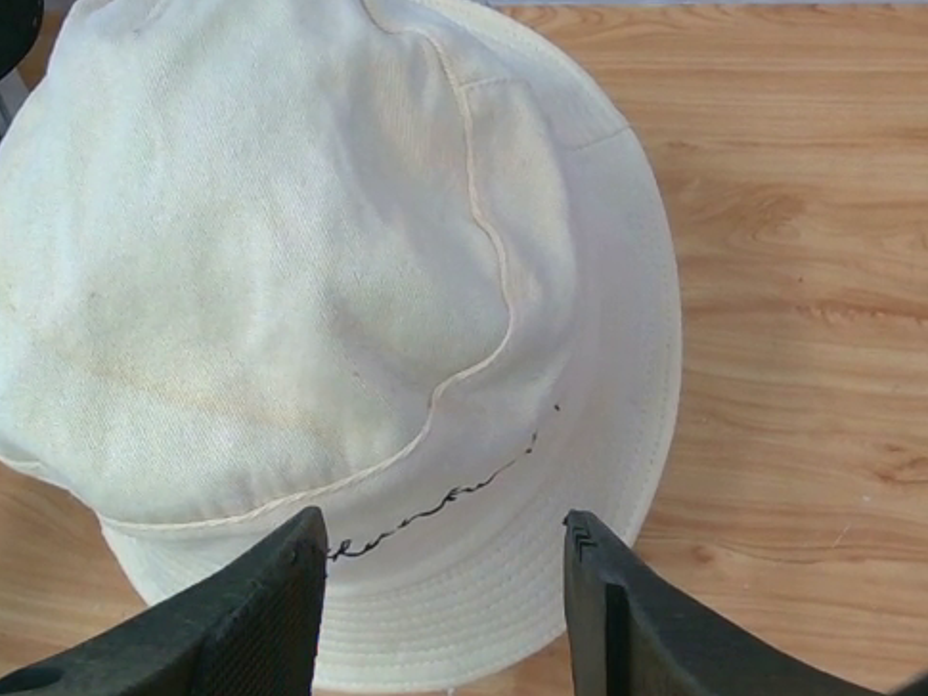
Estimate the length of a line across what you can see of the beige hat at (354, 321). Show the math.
Actual size ≈ 22.9 cm
Endpoints: (2, 146), (659, 474)
Apparent size = √((659 − 2)² + (474 − 146)²) = 734 px
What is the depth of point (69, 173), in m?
0.181
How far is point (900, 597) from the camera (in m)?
0.378
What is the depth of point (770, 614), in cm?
38.6
